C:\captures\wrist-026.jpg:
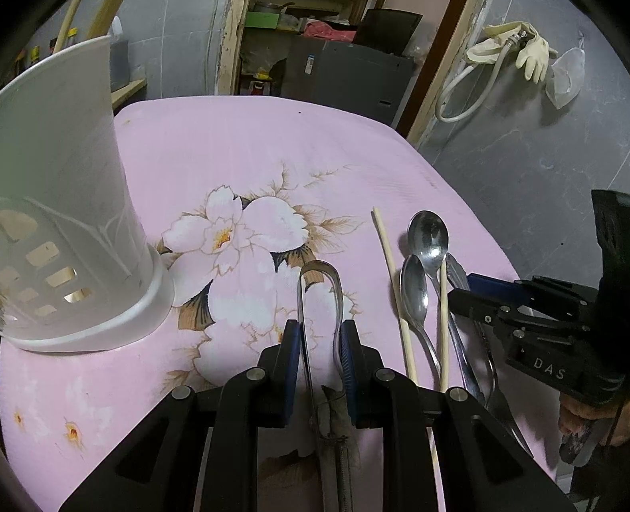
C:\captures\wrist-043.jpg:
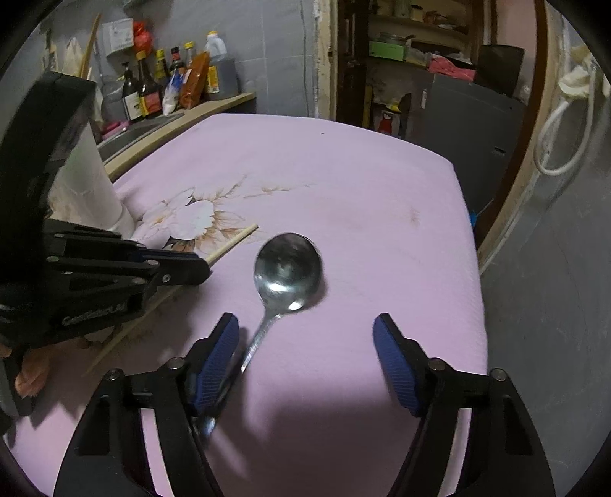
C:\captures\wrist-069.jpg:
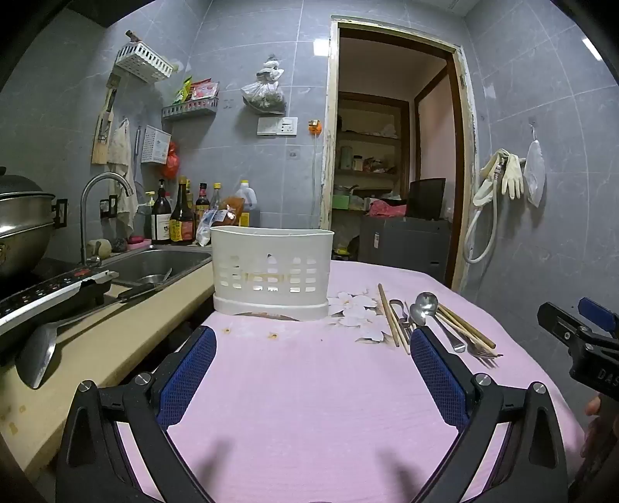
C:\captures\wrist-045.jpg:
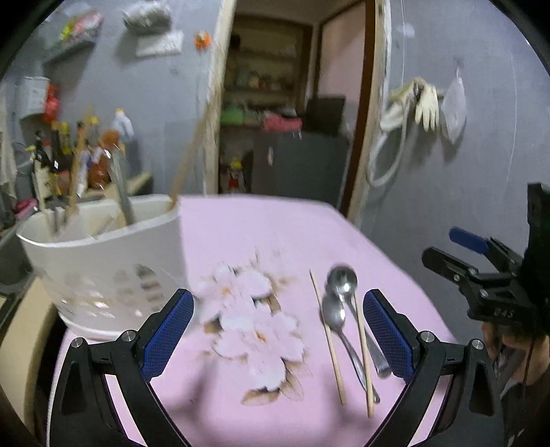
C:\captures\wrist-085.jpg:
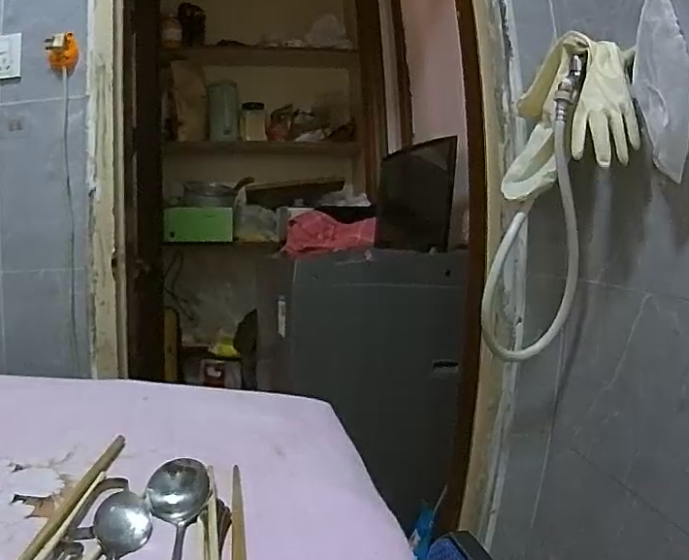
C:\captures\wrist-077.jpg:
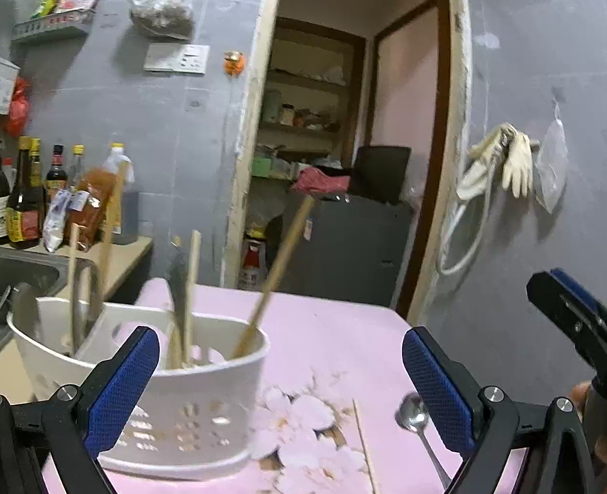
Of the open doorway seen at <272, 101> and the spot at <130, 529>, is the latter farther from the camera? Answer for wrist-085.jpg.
no
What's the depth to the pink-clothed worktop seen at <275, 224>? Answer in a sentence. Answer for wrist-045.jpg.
The depth is 39.9 centimeters.
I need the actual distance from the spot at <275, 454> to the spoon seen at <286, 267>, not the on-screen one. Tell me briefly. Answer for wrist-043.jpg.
Approximately 10.0 centimeters.
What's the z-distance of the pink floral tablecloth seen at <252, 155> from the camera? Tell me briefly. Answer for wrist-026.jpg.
About 21.3 centimeters.
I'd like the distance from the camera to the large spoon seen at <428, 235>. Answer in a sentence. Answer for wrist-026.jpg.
I'd say 16.5 centimeters.
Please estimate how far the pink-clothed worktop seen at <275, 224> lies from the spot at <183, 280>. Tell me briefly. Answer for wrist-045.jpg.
About 25.1 centimeters apart.
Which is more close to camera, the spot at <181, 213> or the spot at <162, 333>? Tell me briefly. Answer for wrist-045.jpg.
the spot at <162, 333>
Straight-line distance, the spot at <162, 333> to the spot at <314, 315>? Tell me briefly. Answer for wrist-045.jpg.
Roughly 18.8 centimeters in a straight line.
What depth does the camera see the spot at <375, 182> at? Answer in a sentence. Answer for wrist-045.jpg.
That's 87.4 centimeters.
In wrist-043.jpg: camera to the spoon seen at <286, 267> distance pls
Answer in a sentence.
The spoon seen at <286, 267> sits about 12.8 centimeters away.
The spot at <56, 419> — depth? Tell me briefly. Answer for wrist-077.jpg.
Maybe 4.5 centimeters.
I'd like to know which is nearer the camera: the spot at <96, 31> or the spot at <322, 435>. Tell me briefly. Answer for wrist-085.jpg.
Going with the spot at <322, 435>.
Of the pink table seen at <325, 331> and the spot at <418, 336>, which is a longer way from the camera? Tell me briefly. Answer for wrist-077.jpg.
Looks like the pink table seen at <325, 331>.
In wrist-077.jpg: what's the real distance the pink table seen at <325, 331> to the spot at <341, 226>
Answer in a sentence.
That's roughly 87.5 centimeters.
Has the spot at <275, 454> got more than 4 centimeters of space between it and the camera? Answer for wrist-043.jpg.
yes
